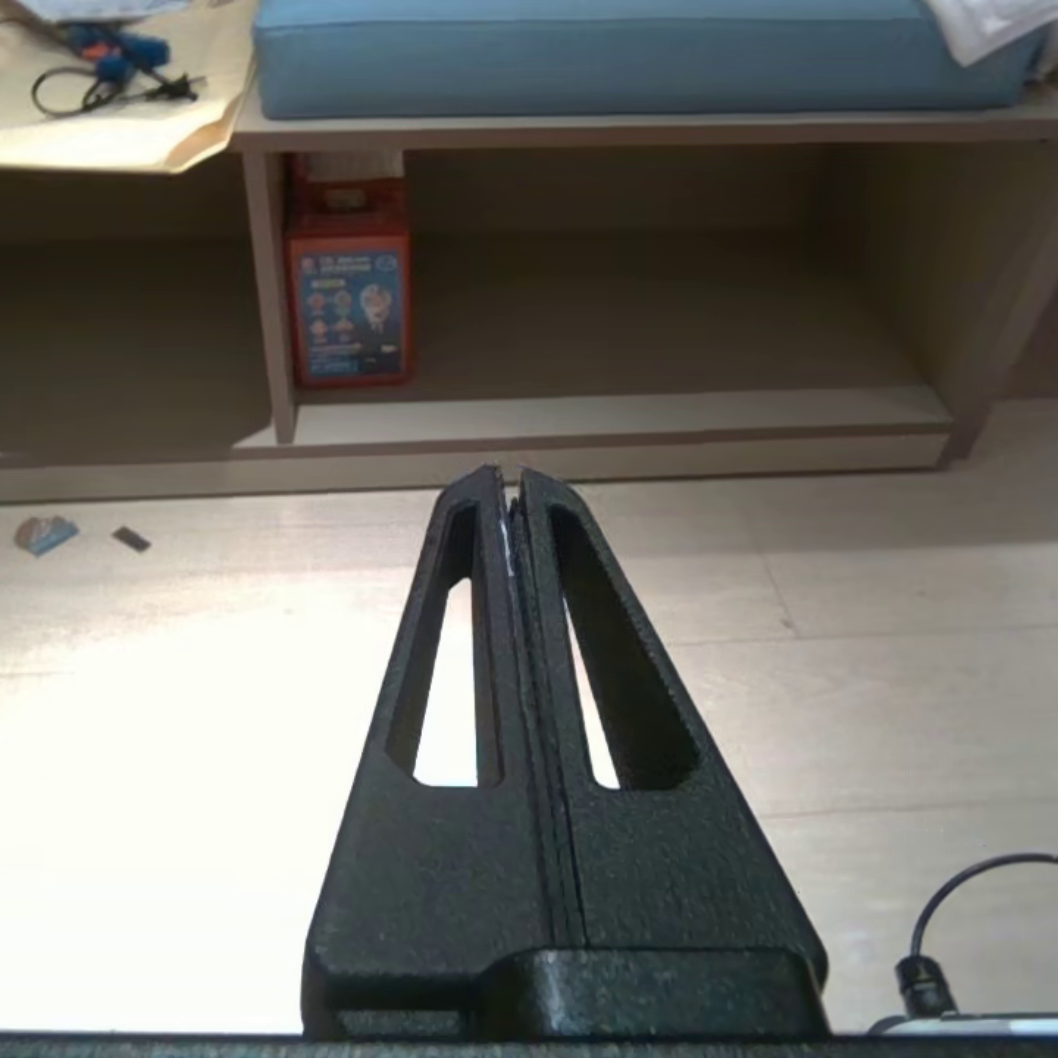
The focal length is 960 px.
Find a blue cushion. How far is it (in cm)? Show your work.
Position in the image: (359, 56)
Edges: (257, 59), (1033, 59)
Size in pixels = 1033 - 257 = 776 px
Real size ~ 69.7 cm
Distance = focal length * real size / size in pixels = 960 * 69.7 / 776 = 86.2 cm
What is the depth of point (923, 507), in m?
1.129
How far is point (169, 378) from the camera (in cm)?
116.0
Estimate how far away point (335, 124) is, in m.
0.843
